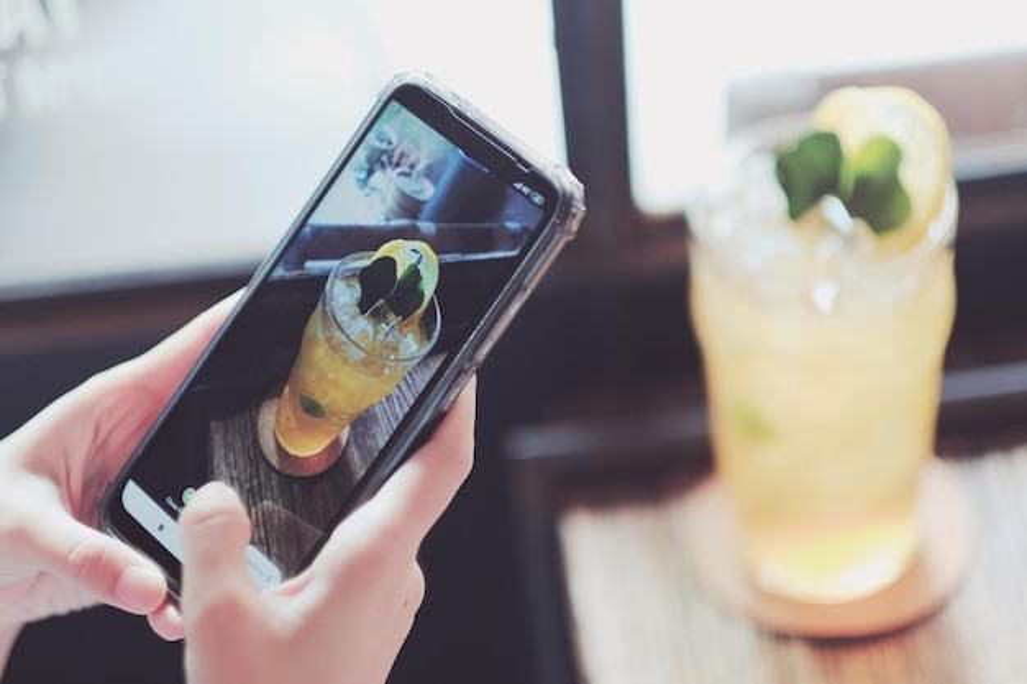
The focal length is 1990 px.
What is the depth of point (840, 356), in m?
0.595
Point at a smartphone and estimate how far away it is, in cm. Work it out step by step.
Position in the image: (351, 330)
Opposite edges: (164, 566), (509, 138)
Size in pixels = sqrt((509 - 164)**2 + (566 - 138)**2) = 550 px
True size ~ 15.5 cm
Depth = focal length * true size / size in pixels = 1990 * 15.5 / 550 = 56.1 cm
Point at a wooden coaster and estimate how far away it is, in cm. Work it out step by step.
Position in the image: (852, 614)
Opposite edges: (694, 568), (967, 561)
Size in pixels = sqrt((967 - 694)**2 + (568 - 561)**2) = 273 px
True size ~ 9.0 cm
Depth = focal length * true size / size in pixels = 1990 * 9.0 / 273 = 65.6 cm
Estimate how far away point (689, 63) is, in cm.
70.4
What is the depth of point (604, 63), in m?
0.657
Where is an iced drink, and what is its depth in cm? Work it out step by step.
Position in the image: (822, 369)
Opposite edges: (793, 128), (827, 601)
Size in pixels = sqrt((827 - 793)**2 + (601 - 128)**2) = 474 px
True size ~ 14.5 cm
Depth = focal length * true size / size in pixels = 1990 * 14.5 / 474 = 60.9 cm
